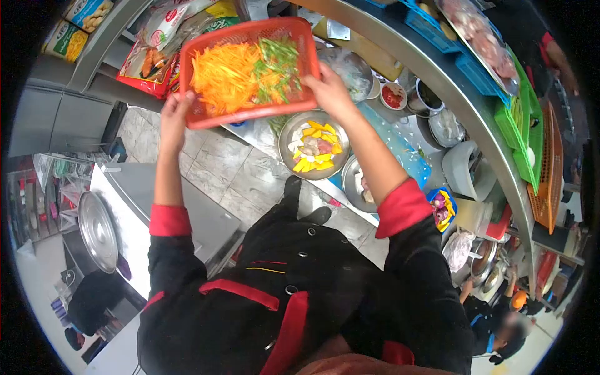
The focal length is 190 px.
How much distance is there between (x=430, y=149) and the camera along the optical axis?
66.2cm

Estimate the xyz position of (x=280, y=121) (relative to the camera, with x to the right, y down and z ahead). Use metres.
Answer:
(-0.074, -0.225, 0.615)

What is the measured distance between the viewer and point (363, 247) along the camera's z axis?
159.0 centimetres

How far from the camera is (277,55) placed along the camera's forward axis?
14.65 inches

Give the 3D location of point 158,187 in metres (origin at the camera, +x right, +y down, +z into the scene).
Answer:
(-0.287, -0.002, 0.305)

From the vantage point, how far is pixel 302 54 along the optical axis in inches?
14.41

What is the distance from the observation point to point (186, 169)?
1.45 metres

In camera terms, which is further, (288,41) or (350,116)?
(288,41)

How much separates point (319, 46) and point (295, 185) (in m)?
1.00

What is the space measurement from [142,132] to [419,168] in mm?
2249

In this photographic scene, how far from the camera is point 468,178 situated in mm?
502

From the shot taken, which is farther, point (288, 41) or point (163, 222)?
point (288, 41)

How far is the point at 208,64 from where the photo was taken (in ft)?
1.08

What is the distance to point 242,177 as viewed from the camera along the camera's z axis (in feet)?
4.83

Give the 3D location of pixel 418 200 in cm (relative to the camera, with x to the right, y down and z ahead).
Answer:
(21.0, 2.3, 30.4)

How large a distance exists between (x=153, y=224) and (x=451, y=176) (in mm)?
974

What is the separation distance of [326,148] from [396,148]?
0.895 feet

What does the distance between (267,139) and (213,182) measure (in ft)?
3.53

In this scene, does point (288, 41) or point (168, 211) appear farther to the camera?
point (288, 41)

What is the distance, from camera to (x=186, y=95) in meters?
0.31

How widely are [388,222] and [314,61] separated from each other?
1.119ft
